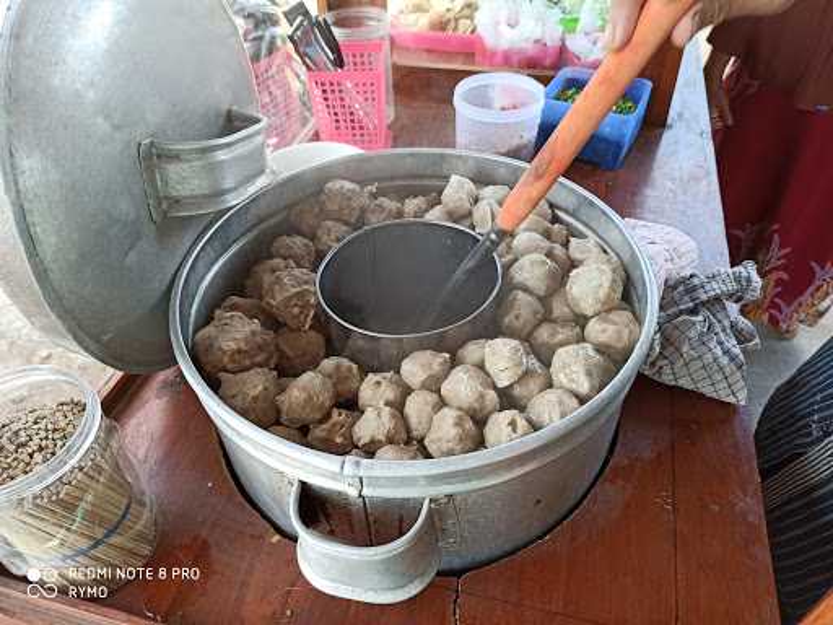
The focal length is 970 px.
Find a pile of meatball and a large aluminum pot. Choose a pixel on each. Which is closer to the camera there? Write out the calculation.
Pile of meatball: pixel (428, 384), depth ≈ 73.8 cm
Large aluminum pot: pixel (418, 489), depth ≈ 64.3 cm
Comparison: 64.3 < 73.8
Closer: large aluminum pot
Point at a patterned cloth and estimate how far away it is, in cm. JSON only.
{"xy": [705, 332], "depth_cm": 84.8}
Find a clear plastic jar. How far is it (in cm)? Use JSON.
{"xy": [366, 31], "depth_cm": 116.8}
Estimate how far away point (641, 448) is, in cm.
81.0
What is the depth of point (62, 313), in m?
0.686
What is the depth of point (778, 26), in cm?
122.7
